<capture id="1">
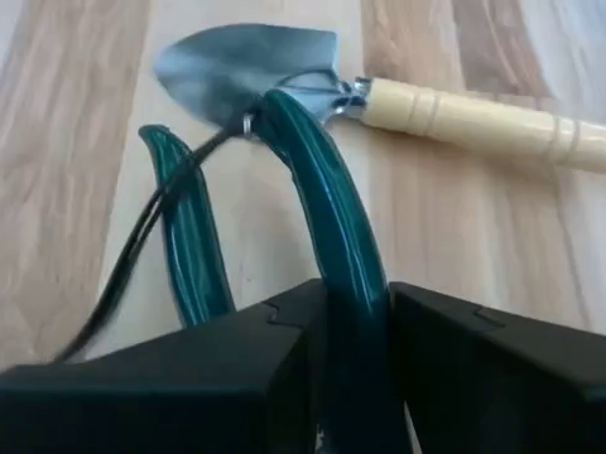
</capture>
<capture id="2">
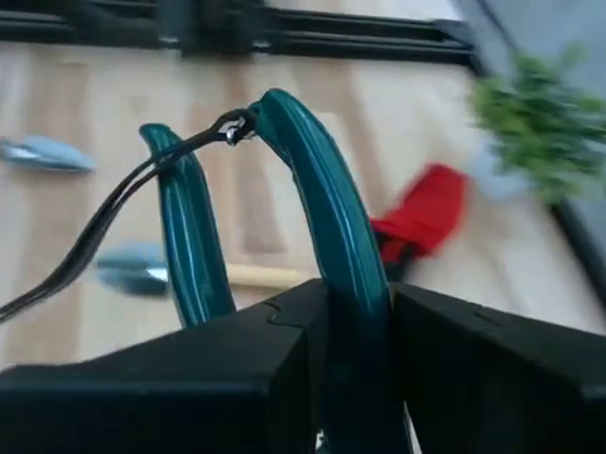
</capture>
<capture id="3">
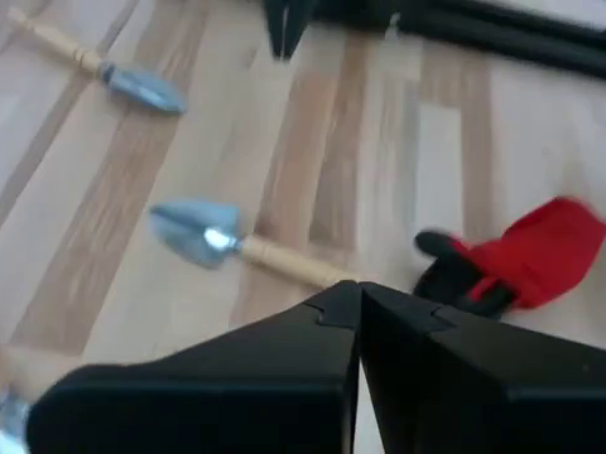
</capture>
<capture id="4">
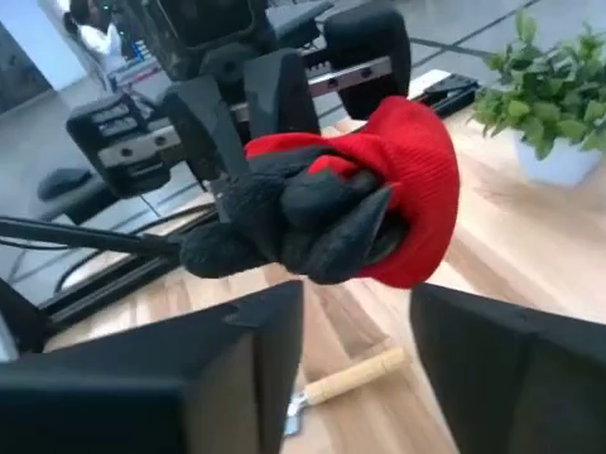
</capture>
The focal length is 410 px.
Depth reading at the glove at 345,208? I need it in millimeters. 136
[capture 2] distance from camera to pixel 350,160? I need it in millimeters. 459
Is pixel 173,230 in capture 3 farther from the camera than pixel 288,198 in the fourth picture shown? yes
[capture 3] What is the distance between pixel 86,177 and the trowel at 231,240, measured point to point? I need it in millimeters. 129
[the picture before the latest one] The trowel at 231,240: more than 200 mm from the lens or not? yes
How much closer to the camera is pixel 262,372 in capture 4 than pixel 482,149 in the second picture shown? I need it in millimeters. 381
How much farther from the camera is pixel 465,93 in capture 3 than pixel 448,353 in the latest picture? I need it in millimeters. 345
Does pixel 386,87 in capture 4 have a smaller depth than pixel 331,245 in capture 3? yes
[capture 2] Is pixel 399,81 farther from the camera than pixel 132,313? yes
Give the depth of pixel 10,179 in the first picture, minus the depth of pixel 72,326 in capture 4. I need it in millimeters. -455
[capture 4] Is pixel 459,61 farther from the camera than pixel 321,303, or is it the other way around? pixel 459,61
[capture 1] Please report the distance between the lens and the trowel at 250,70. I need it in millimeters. 154
